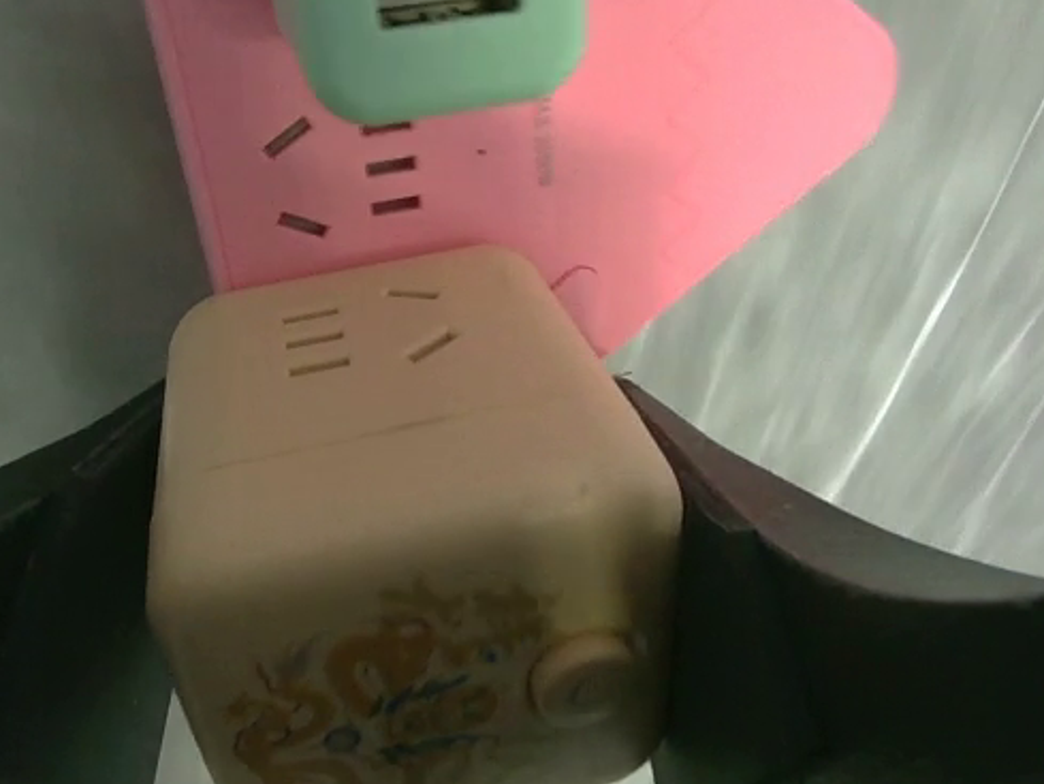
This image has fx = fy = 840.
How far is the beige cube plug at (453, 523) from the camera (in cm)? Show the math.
Actual size ≈ 5.6 cm
Endpoints: (152, 523), (679, 523)
Size in pixels = 679 - 152 = 527 px
Distance = focal length * actual size / size in pixels = 840 * 5.6 / 527 = 8.9 cm
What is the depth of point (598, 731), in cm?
9.9
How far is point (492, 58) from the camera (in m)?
0.089
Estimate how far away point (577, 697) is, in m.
0.093
